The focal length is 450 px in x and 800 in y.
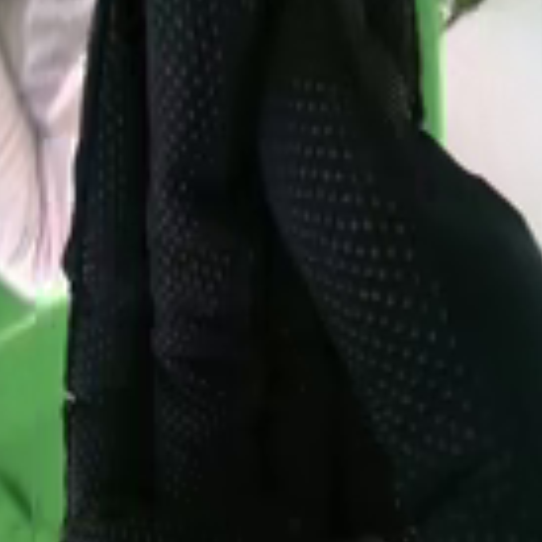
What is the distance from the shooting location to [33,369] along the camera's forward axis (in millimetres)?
1184

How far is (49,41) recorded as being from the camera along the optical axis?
548 millimetres

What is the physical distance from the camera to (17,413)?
1.179 m

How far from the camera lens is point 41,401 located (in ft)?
3.967

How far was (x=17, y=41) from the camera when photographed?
53.7cm

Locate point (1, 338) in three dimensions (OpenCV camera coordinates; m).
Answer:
(-0.713, 0.101, 1.121)

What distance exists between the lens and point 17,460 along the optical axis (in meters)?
1.195

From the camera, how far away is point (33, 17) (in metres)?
0.538

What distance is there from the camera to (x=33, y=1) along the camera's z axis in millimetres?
536

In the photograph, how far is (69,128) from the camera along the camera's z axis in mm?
575
